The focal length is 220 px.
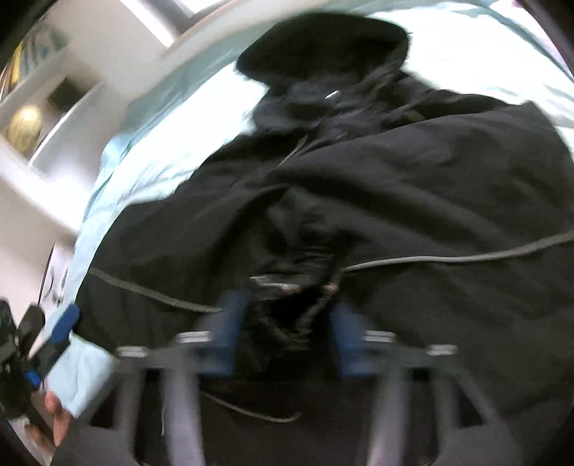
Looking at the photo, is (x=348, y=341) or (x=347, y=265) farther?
(x=347, y=265)

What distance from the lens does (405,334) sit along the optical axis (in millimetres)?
95

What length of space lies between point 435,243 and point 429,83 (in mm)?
238

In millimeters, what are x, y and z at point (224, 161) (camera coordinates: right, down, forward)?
(-75, -95, 251)

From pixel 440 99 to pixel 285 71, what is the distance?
21.9 centimetres

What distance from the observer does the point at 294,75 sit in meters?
0.256

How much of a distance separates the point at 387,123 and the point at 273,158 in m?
0.124

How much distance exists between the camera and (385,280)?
0.370 ft

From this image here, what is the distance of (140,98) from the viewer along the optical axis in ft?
2.342

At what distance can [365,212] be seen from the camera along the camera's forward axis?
0.138 meters

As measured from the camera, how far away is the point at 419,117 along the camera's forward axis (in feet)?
0.530

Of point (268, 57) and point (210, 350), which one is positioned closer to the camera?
point (210, 350)

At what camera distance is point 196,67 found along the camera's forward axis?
59.1 cm

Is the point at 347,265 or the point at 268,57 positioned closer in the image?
the point at 347,265

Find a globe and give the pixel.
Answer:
(25, 125)

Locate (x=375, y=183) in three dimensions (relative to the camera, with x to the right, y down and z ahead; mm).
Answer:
(59, -37, 137)

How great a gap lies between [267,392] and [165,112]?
0.900m

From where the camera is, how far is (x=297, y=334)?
0.351ft
